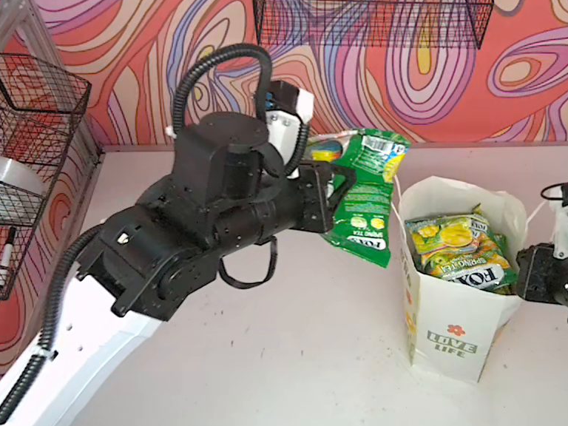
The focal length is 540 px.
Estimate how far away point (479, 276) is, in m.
0.784
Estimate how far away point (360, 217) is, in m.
0.596
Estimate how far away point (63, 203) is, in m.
1.151
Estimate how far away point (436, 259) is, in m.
0.801
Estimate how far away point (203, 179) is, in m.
0.411
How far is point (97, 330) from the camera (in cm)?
39.1
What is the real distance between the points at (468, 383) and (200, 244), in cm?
62.3
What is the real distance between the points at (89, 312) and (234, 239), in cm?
12.8
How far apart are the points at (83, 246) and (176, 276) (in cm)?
8.2
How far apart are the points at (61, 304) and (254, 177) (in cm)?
17.3
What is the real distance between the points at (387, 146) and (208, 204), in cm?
24.5
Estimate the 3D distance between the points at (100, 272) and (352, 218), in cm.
27.2
